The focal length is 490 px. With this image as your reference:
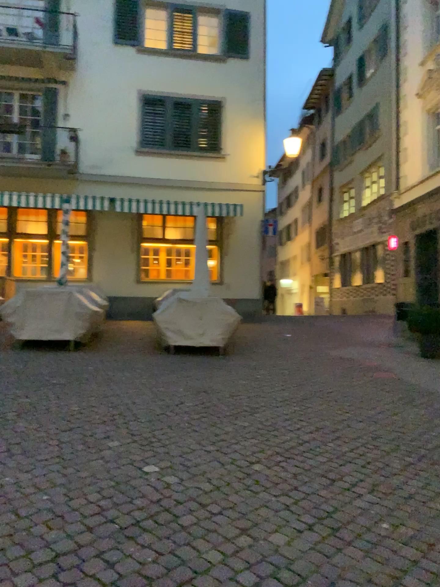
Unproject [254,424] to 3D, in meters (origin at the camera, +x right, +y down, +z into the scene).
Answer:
(0.32, 1.22, 4.35)

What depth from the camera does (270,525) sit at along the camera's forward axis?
8.73 ft

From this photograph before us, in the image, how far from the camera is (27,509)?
269 centimetres

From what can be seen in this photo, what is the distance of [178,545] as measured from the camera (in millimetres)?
2420

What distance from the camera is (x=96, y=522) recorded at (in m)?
2.60

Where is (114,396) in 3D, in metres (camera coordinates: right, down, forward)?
(-1.04, 1.09, 4.87)

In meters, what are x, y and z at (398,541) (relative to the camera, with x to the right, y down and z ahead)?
(0.94, 1.33, 2.56)

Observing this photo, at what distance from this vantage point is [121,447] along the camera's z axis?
3643 mm

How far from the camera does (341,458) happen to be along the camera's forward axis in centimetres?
363

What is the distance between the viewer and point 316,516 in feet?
9.12

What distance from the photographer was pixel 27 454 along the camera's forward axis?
3.43 meters

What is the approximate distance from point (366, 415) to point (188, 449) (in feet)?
6.42

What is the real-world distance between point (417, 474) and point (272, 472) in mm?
1010

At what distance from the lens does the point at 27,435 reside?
12.4ft
